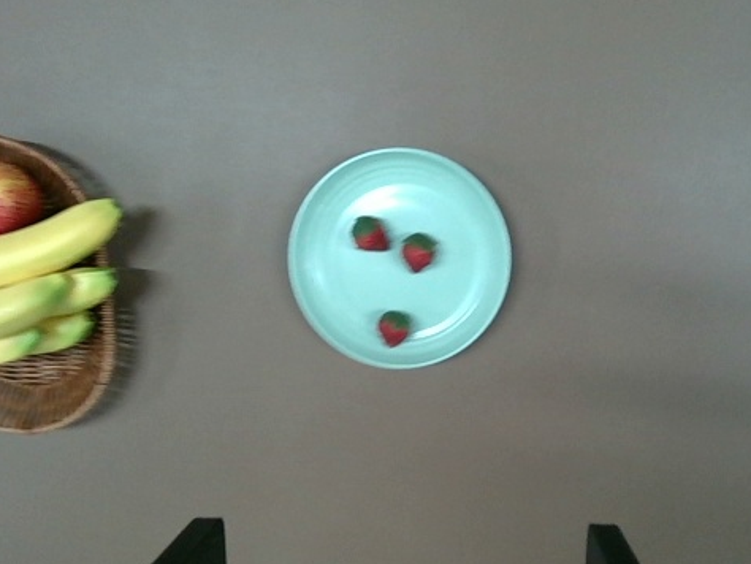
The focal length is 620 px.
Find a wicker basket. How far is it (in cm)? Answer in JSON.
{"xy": [34, 395], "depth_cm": 60.2}
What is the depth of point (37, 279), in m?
0.510
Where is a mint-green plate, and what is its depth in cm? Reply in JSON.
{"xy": [414, 189], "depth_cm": 55.8}
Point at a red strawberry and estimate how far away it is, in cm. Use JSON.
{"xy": [417, 247], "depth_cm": 55.1}
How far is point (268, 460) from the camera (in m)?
0.626
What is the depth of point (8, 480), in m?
0.638
